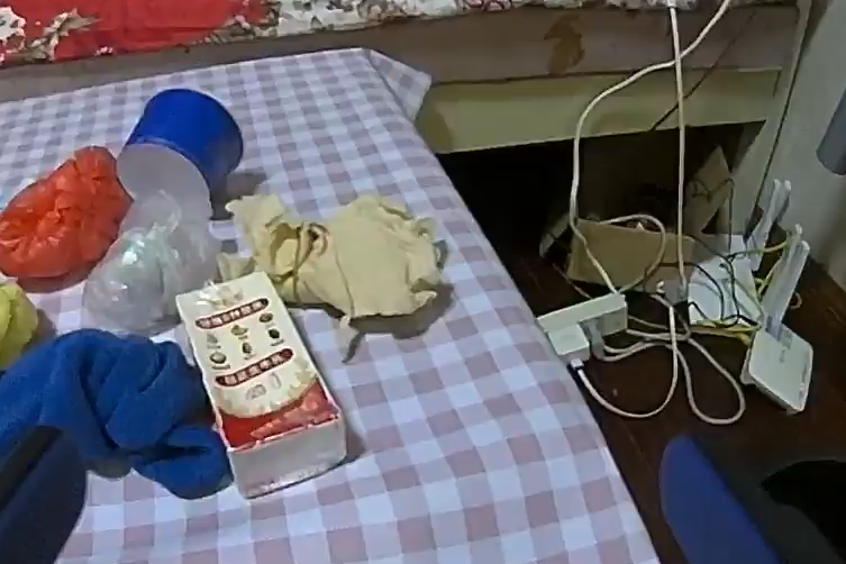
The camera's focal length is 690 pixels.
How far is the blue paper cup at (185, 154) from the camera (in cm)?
46.7
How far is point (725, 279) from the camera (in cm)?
101.4
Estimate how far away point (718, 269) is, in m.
1.03
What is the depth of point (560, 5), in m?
0.76
